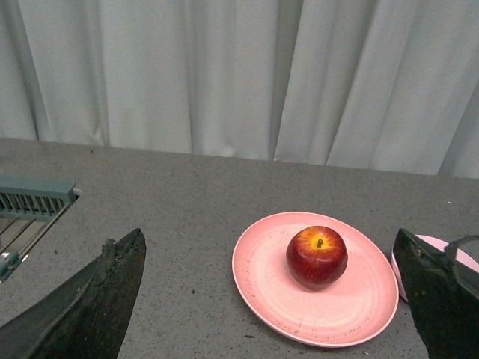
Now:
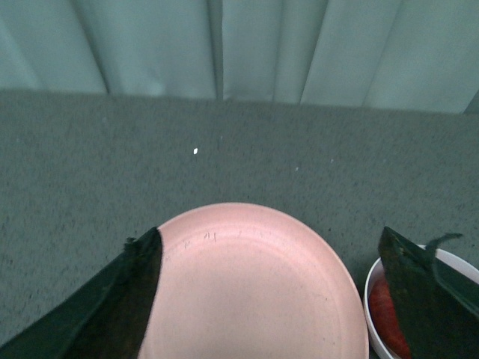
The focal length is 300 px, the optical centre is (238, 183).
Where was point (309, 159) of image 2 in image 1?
[338, 196]
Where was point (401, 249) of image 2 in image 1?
on the gripper
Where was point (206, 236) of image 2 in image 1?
[282, 233]
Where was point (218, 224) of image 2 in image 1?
[290, 224]
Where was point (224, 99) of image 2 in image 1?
[274, 160]
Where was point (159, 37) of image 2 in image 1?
[239, 118]
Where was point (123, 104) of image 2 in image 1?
[205, 160]
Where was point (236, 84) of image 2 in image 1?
[284, 150]
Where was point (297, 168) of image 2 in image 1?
[331, 201]
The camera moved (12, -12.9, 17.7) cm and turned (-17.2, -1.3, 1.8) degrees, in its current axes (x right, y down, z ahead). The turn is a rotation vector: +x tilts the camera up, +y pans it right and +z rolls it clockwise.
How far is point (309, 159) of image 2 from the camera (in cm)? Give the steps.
In image 1: (338, 196)
Lens distortion: small
Without the rotation = (338, 196) rotated by (17.2, 1.3, -1.8) degrees = (348, 100)
Disparity in y = 100 - 159 = -59 px
Pixels from centre = 100 - 183 = -83 px
Depth = (focal length × move down - pixels from centre × move ahead) / disparity = (300 × (-12.9) - (-83) × 17.7) / (-59) = (-3870 - (-1469.1)) / (-59) = -2400.9 / (-59) = 40.7 cm
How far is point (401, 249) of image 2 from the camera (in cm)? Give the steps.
In image 1: it moves with the camera, so can't triangulate
Depth by eye ≈ 8.7 cm
